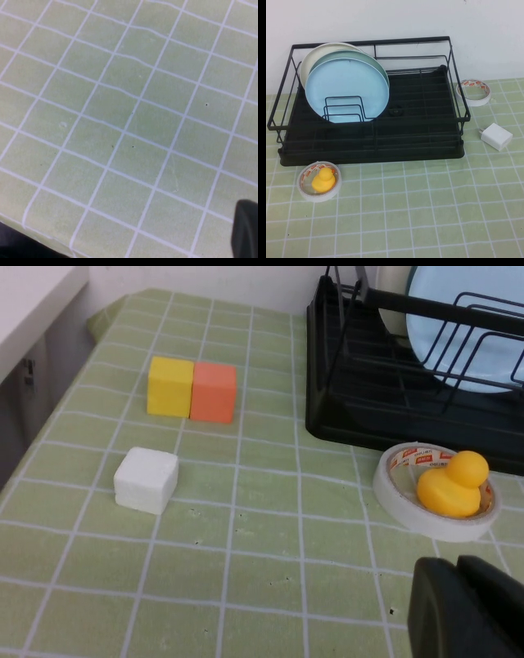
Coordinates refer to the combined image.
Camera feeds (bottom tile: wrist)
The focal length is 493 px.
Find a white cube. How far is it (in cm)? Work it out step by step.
Pixel: (146, 480)
Endpoints: (115, 472), (176, 487)
Size in pixels = sqrt((176 - 115)**2 + (487 - 472)**2) = 63 px
True size ~ 4.3 cm
Depth = focal length * true size / size in pixels = 493 * 4.3 / 63 = 33.6 cm
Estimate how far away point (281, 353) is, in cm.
54.3
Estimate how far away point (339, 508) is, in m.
0.364
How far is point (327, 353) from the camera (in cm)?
48.9
